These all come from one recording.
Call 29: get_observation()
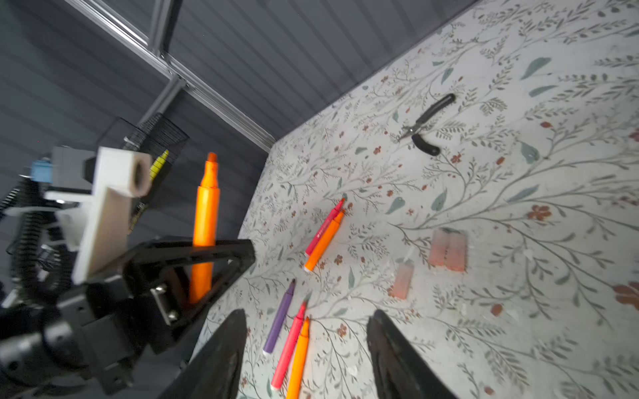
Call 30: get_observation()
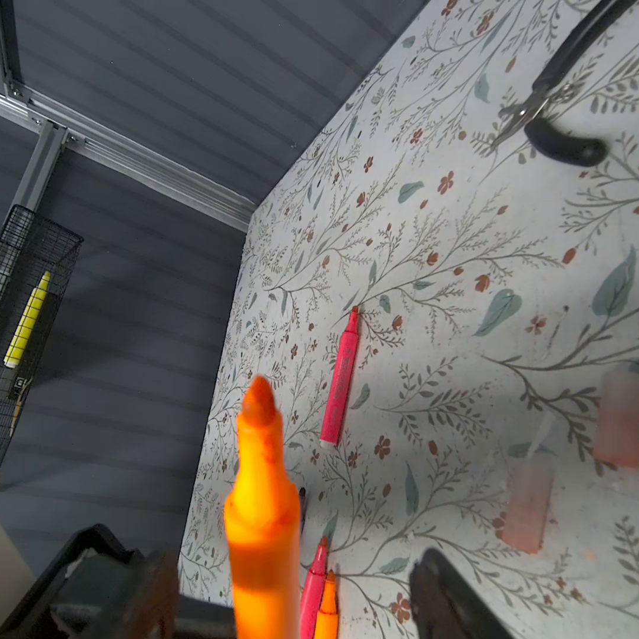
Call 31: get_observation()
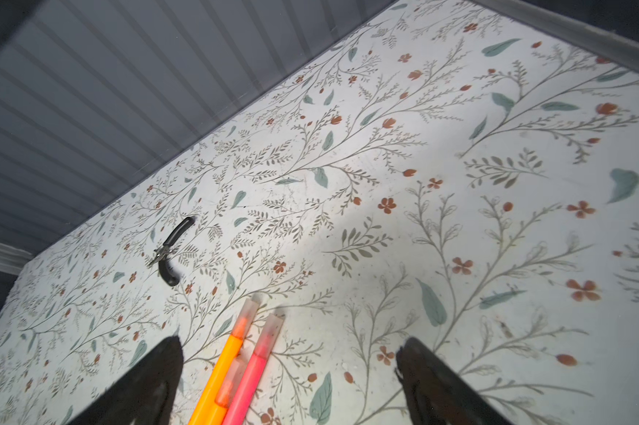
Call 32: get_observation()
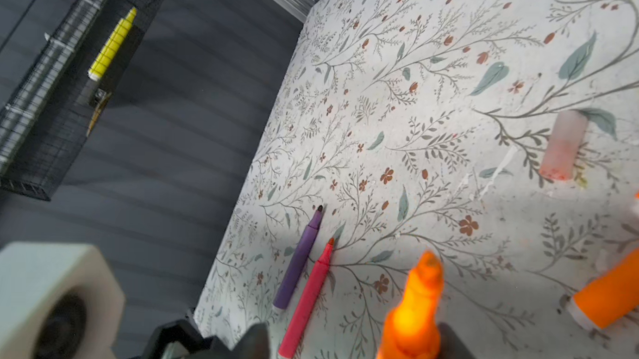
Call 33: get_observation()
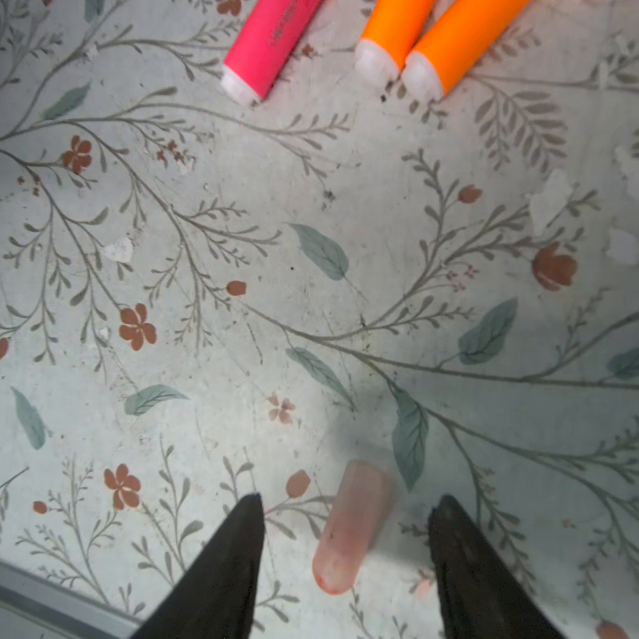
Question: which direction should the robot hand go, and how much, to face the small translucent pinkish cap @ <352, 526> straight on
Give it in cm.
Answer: Right: 0.2 centimetres, then down: 2.9 centimetres

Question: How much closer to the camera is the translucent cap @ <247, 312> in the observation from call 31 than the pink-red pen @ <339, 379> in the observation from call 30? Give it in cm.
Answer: 10.1 centimetres

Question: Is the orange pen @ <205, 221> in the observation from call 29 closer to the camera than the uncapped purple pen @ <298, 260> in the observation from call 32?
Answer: Yes

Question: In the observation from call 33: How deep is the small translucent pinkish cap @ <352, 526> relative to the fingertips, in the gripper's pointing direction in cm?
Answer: 1.7 centimetres

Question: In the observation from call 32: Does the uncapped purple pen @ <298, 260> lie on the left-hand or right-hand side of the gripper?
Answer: Left

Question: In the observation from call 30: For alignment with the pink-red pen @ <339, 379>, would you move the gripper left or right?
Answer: Right

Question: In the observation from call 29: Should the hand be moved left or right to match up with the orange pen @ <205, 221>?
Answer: Left

